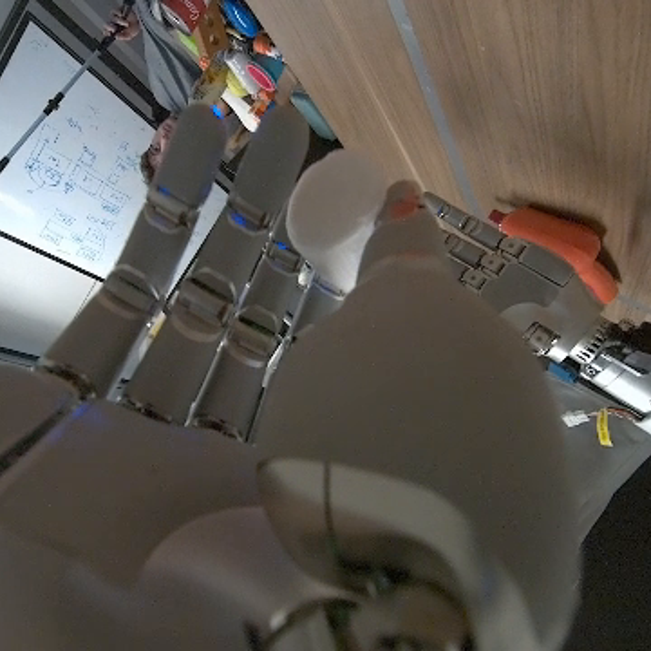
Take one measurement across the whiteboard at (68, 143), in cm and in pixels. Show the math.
Actual span: about 76.1 cm
Edges: (16, 240), (102, 83)
Apparent span = sqrt((102 - 16)^2 + (240 - 83)^2) = 179 px
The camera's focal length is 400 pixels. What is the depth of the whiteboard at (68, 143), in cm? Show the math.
Distance = focal length * actual span / apparent span = 400 * 76.1 / 179 = 170.1 cm
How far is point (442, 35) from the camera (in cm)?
35.4
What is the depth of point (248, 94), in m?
1.022
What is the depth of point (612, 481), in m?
1.149
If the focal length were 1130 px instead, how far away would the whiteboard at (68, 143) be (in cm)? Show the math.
Distance = focal length * actual span / apparent span = 1130 * 76.1 / 179 = 480.4 cm
